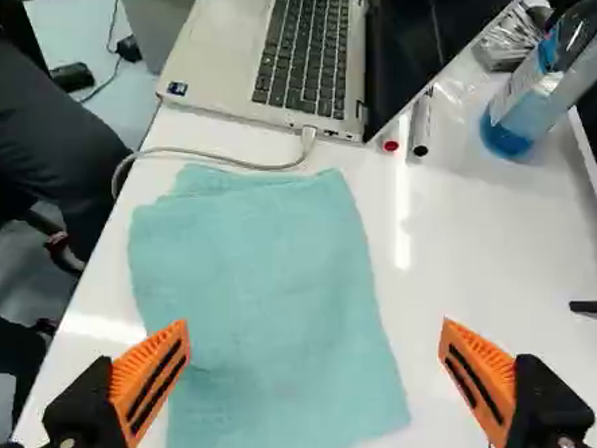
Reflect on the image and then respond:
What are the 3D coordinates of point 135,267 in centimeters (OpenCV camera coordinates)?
(-12.4, 3.3, 24.7)

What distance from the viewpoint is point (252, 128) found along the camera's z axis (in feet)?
1.174

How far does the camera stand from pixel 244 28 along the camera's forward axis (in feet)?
1.392

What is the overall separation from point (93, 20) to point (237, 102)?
1711 millimetres

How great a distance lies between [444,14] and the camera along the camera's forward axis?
0.314m

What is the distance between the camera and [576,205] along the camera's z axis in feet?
1.263

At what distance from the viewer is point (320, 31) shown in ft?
1.469

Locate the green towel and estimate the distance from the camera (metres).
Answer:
[264,300], 0.237 metres

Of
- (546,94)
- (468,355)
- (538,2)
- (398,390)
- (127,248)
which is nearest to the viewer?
(468,355)

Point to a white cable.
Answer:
(205,155)

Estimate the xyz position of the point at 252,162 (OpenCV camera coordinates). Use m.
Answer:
(-0.046, -0.061, 0.336)

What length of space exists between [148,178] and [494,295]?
346 mm

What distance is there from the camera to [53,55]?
4.732 ft

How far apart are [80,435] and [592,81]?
19.08 inches

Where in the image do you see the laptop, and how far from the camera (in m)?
(304, 50), 0.421 m

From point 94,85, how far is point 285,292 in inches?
60.27

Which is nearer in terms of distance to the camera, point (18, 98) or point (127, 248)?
point (127, 248)

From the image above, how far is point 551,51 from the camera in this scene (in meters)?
0.331

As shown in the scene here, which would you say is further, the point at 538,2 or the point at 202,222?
the point at 538,2

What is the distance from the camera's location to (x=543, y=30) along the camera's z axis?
547 mm
